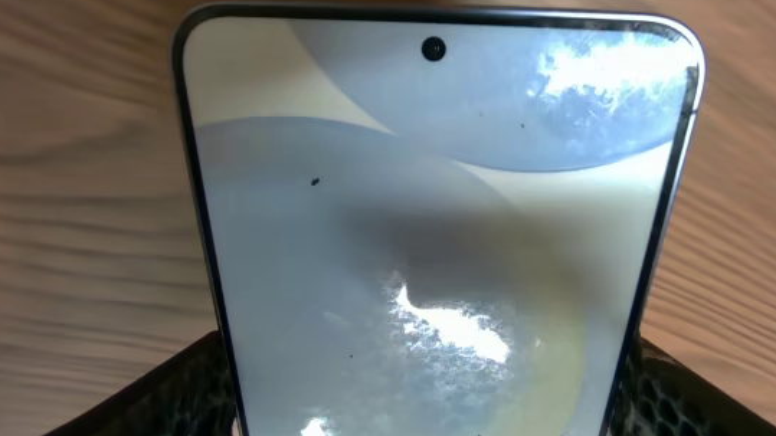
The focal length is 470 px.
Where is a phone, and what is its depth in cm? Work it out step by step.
Pixel: (438, 148)
Endpoints: (200, 226), (664, 226)
Span in the image = 664 - 200 = 464 px
Physical span ≈ 7.3 cm
Distance = focal length × physical span / span in the image = 470 × 7.3 / 464 = 7.4 cm
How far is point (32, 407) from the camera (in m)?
0.15
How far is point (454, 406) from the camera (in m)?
0.09
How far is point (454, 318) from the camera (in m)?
0.08
